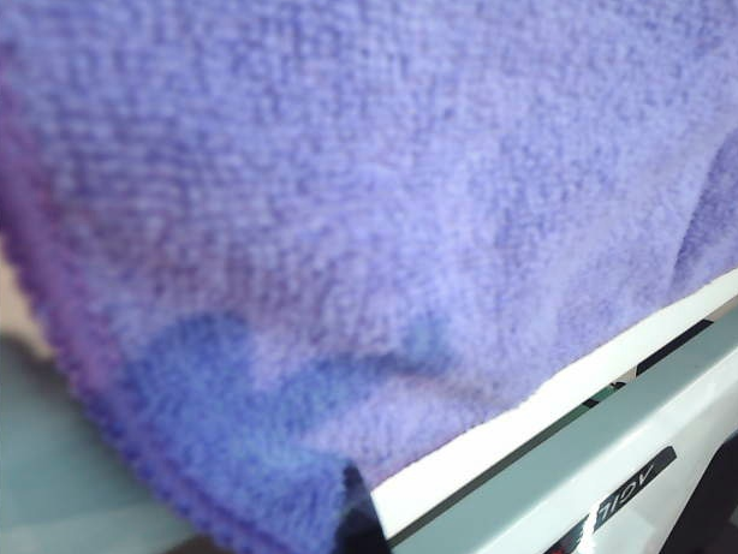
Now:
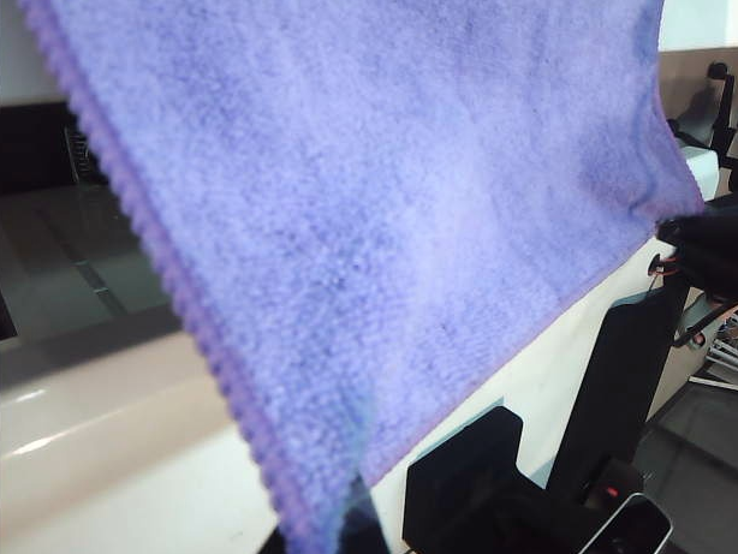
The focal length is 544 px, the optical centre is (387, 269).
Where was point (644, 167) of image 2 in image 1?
out of view
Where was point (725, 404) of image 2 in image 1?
out of view
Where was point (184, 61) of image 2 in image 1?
out of view
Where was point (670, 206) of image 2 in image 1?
out of view
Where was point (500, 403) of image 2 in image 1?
out of view
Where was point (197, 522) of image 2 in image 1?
out of view
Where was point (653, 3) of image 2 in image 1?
out of view
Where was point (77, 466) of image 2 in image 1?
out of view
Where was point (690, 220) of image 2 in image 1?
out of view
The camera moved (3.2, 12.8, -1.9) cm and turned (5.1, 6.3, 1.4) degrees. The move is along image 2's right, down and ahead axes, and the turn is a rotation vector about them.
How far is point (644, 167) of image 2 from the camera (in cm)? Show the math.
Match in image 1: out of view, so can't triangulate
Estimated depth ≈ 27.8 cm
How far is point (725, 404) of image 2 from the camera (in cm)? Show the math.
Match in image 1: out of view, so can't triangulate
Estimated depth ≈ 196.0 cm
